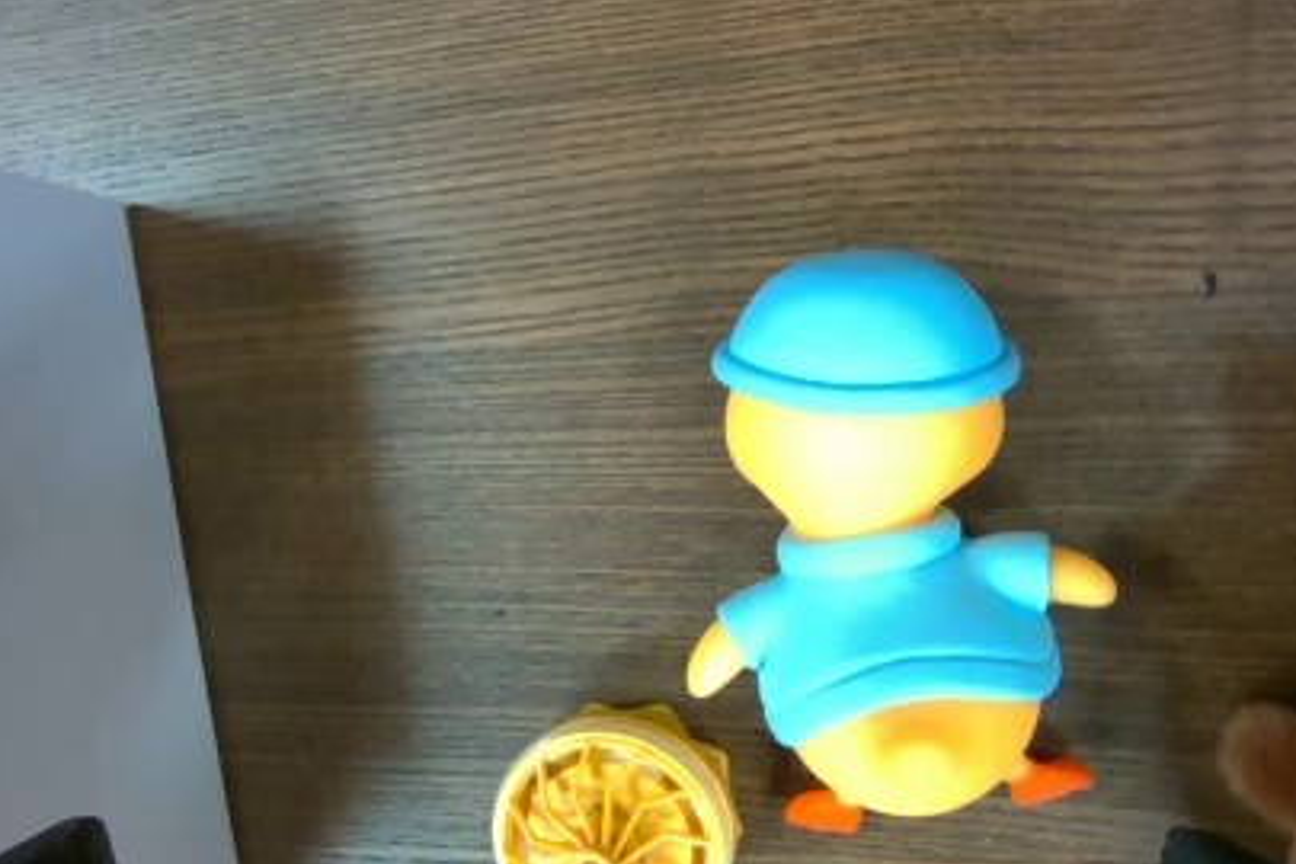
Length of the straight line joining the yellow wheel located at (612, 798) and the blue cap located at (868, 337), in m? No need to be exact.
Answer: 0.11
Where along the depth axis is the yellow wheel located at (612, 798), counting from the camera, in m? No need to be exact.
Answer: 0.21
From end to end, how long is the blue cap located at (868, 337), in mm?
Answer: 46
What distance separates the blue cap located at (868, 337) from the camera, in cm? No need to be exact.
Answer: 17
